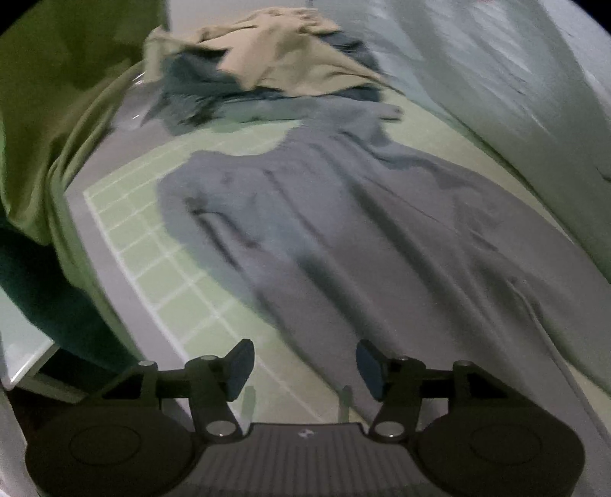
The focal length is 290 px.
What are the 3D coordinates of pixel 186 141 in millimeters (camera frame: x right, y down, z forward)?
(-163, -183, 324)

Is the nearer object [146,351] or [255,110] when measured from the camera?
[146,351]

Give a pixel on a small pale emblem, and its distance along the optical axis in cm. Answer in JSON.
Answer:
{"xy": [304, 433], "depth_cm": 5.9}

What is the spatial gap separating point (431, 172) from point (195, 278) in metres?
0.321

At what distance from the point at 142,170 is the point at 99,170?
7.5 cm

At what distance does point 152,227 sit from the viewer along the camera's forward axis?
0.249m

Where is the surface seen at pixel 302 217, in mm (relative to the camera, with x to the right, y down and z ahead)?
(-5, -56, 262)

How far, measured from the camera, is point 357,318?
0.220 metres

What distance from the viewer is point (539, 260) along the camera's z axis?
0.995 ft

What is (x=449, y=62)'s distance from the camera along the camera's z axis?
14.51 inches

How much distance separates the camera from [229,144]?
0.326m

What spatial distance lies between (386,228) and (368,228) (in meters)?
0.018

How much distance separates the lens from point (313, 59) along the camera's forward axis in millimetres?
335

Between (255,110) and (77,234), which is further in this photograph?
(255,110)

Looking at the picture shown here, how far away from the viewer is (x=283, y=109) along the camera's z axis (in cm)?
35.3

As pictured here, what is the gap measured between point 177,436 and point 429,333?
0.215 meters

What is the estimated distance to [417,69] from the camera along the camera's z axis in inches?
17.27

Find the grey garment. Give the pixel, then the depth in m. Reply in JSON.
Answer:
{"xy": [344, 214], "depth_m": 0.273}

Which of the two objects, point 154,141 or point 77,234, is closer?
point 77,234
